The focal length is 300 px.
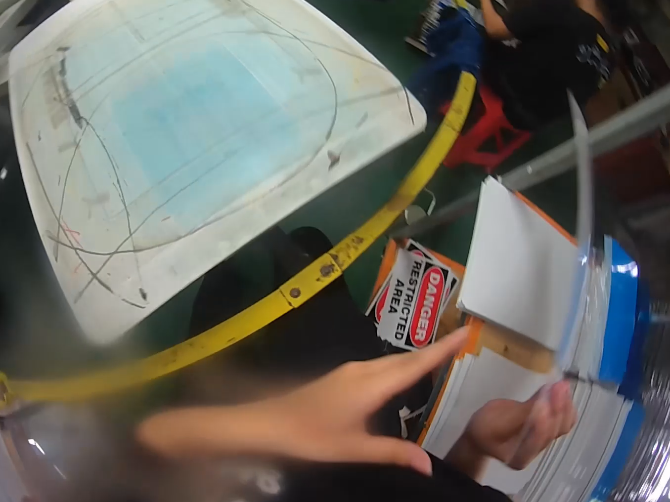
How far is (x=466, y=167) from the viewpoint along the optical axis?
54.15 inches

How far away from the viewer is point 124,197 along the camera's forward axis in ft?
1.052

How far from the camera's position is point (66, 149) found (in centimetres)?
30.5

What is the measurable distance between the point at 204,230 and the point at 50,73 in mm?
504

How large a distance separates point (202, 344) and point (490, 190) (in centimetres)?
59.3

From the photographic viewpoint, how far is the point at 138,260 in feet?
1.037

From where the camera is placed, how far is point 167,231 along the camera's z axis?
1.079ft

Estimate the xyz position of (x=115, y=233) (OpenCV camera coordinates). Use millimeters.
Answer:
(-276, -27, 312)

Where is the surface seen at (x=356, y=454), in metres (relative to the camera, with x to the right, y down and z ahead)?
(0.017, 0.122, 0.153)

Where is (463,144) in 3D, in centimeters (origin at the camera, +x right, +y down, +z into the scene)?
(60.3, -49.0, 124.9)

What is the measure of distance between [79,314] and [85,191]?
17.3 cm

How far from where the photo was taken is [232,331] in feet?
1.551

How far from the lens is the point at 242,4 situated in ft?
1.314

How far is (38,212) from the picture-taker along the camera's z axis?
285mm

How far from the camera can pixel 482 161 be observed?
1.335 meters
